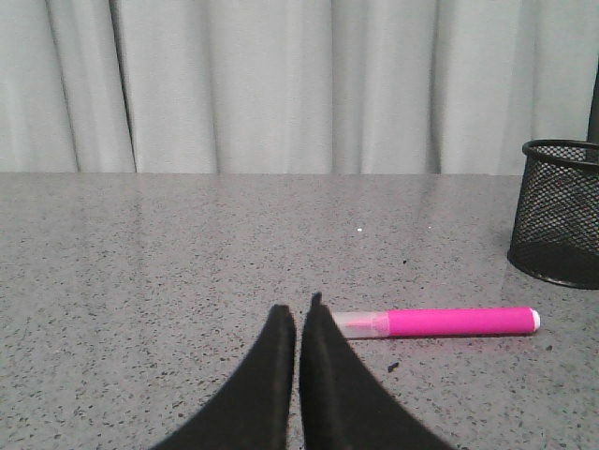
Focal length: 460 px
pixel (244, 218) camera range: 0.469 meters
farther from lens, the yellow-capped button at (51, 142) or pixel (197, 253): Not in view
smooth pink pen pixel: (440, 322)
